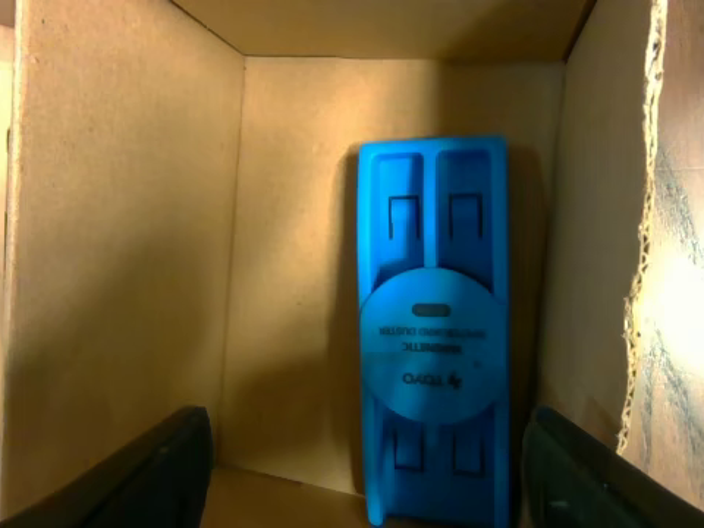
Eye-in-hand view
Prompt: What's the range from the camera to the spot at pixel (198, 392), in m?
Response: It's 0.198 m away.

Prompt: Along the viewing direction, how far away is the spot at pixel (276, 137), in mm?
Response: I'd estimate 202 mm.

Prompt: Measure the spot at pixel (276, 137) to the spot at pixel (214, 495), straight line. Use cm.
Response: About 14.9 cm apart.

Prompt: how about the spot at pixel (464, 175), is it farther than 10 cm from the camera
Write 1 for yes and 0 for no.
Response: 1

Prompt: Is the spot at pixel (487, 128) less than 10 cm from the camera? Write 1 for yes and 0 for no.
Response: 0

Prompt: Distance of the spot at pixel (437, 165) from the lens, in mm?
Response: The spot at pixel (437, 165) sits about 160 mm away.

